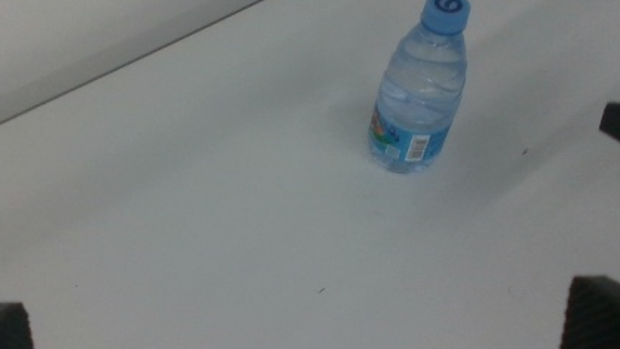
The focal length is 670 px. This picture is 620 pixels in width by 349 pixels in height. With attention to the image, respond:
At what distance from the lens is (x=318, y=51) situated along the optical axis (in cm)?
65.5

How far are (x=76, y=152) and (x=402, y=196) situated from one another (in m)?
0.28

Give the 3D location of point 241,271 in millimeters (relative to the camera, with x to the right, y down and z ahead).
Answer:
(-53, 75, 515)

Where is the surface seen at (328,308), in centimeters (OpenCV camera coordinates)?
(1.4, 10.0, 50.2)

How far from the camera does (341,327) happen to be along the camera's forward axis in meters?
0.49

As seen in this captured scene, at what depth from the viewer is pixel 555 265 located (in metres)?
0.54

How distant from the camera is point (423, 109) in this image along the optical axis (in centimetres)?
51.8

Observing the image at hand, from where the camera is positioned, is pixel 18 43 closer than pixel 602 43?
Yes

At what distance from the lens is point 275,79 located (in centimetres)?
63.3

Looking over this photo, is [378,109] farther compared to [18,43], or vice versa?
[18,43]

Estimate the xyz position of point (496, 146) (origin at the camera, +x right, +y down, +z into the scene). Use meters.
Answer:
(0.163, -0.025, 0.598)

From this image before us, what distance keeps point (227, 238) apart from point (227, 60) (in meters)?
0.20

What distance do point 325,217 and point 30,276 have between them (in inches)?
9.19

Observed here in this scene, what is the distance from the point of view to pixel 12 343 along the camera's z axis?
0.353 feet

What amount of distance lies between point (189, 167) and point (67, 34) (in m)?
0.19

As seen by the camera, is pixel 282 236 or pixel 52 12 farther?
pixel 52 12

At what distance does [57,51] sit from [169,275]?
0.27m

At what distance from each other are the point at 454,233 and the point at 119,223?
0.883 ft

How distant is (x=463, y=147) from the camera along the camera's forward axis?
0.60m

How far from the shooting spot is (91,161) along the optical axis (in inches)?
22.27

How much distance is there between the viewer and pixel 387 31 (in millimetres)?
673

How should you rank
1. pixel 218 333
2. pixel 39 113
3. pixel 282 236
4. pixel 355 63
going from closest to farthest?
pixel 218 333 → pixel 282 236 → pixel 39 113 → pixel 355 63

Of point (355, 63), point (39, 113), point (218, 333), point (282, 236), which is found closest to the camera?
point (218, 333)
